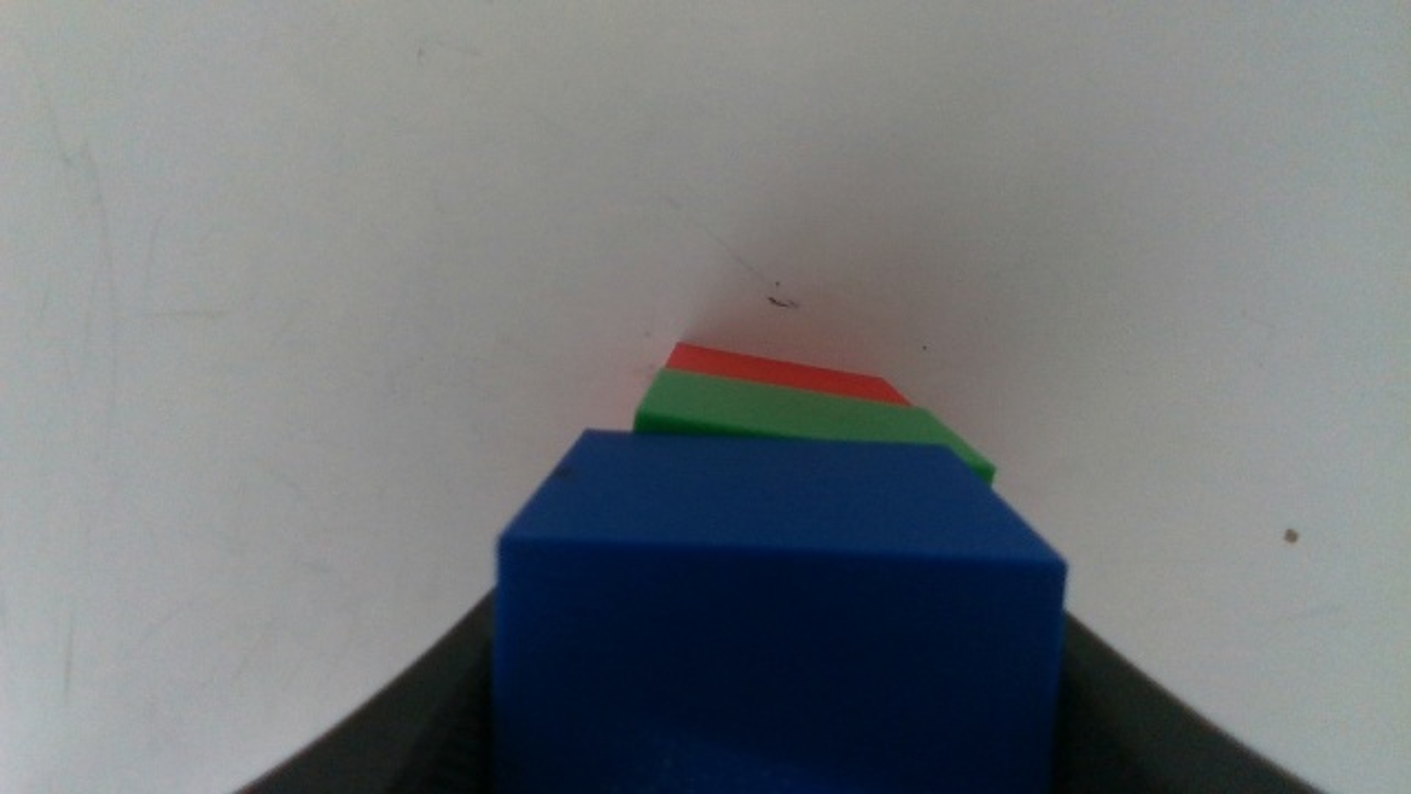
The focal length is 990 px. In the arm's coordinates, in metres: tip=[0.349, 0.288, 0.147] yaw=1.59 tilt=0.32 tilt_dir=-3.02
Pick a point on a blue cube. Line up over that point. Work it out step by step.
Blue cube: at (783, 596)
Going straight down, the gripper lands at: (752, 671)
Offset right in the image ≈ 0.002 m
Offset up in the image ≈ 0.016 m
Image right, in the arm's axes = (cos(yaw), sin(yaw)) = (cos(1.59), sin(1.59)) = (-0.019, 1.000)
Image up, in the arm's axes = (-sin(yaw), cos(yaw)) = (-1.000, -0.019)
Move = offset right × image right + offset up × image up = 0.002 × (-0.019, 1.000) + 0.016 × (-1.000, -0.019) = (-0.016, 0.002) m
Goal = tip + move = (0.349, 0.288) + (-0.016, 0.002) = (0.333, 0.290) m
Length of the move = √((-0.016)² + 0.002²) = 0.016 m
Lined up to begin with (within 0.02 m)? 0.016 < 0.02, so yes
